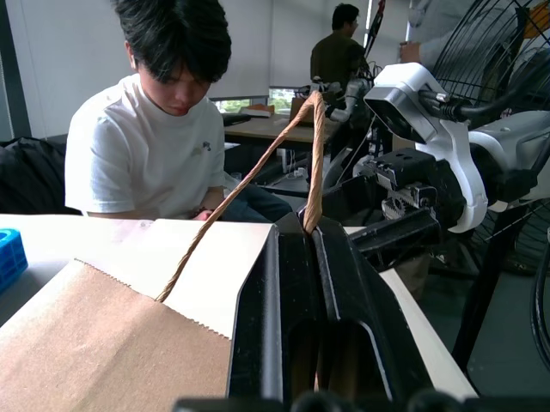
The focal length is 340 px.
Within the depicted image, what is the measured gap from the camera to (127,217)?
78.3 cm

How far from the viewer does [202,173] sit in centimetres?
94.1

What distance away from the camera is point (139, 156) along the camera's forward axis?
2.671 ft

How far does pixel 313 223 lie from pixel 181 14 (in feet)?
2.157

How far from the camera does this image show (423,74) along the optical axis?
19.6 cm

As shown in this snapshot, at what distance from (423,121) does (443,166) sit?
32mm

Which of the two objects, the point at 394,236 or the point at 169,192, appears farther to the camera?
the point at 169,192

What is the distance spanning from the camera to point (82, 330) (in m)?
0.117

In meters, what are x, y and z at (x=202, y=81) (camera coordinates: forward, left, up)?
(0.690, 0.148, 0.260)

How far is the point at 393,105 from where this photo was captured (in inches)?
7.87

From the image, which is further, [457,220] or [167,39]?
[167,39]

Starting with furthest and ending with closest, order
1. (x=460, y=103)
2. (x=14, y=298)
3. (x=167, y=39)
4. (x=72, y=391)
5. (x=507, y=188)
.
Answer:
(x=167, y=39) → (x=14, y=298) → (x=507, y=188) → (x=460, y=103) → (x=72, y=391)

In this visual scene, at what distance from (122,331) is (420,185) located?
0.176 metres

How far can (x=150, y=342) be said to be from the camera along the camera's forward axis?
0.369 feet

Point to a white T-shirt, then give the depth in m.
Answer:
(150, 154), 0.833 m

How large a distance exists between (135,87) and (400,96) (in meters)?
0.756

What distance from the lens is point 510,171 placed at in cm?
23.2

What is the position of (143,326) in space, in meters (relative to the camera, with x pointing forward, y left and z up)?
(0.117, 0.045, -0.041)
